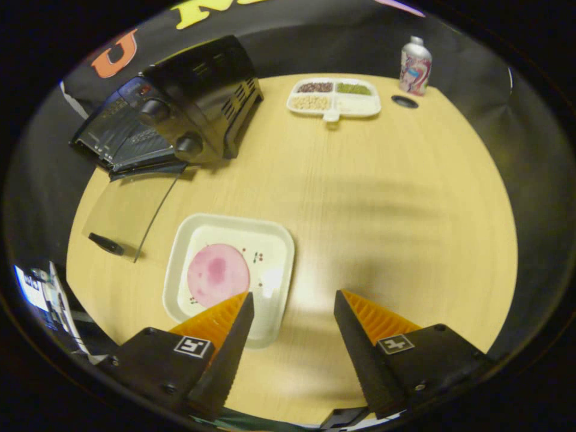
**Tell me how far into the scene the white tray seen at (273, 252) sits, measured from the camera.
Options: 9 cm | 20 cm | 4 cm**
20 cm

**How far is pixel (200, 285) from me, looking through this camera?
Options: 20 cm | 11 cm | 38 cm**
20 cm

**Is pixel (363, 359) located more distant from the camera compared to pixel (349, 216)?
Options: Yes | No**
No

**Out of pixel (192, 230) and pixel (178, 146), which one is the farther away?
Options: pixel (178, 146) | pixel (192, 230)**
pixel (192, 230)

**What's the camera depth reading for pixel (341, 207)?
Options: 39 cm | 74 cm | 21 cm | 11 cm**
21 cm

